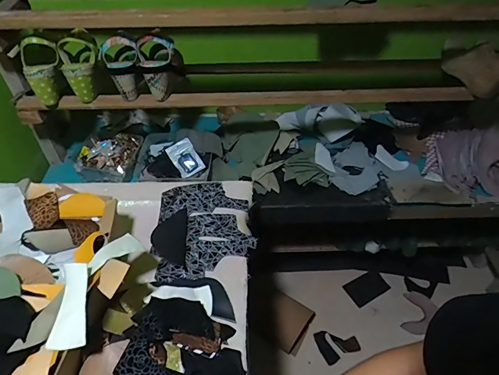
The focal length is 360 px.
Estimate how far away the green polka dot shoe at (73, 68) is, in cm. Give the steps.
Edges: (78, 38), (80, 101)
True size across the line of sight ~ 14.4 cm
Size in the image = sqrt((80 - 78)**2 + (101 - 38)**2) = 63 px
Distance = focal length * true size / size in the image = 360 * 14.4 / 63 = 82.3 cm
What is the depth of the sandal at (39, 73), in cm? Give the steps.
Edges: (36, 36), (47, 106)
True size across the line of sight ~ 15.7 cm
Size in the image = sqrt((47 - 36)**2 + (106 - 36)**2) = 71 px
Distance = focal length * true size / size in the image = 360 * 15.7 / 71 = 79.6 cm
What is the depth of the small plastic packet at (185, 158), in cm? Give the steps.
Edges: (175, 143), (195, 174)
True size across the line of sight ~ 10.0 cm
Size in the image = sqrt((195 - 175)**2 + (174 - 143)**2) = 37 px
Distance = focal length * true size / size in the image = 360 * 10.0 / 37 = 97.3 cm
